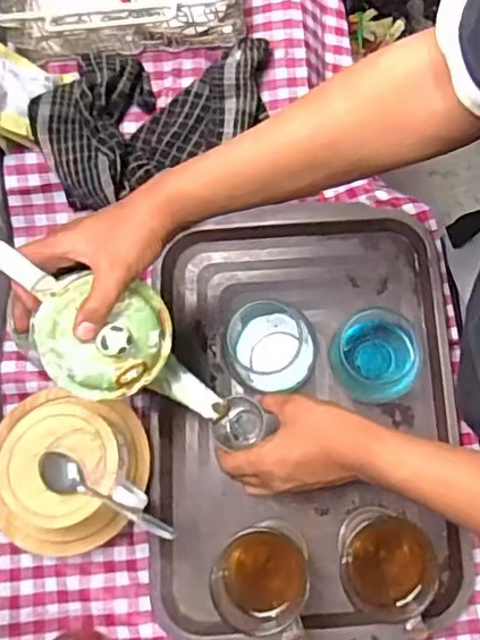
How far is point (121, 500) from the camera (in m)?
0.543
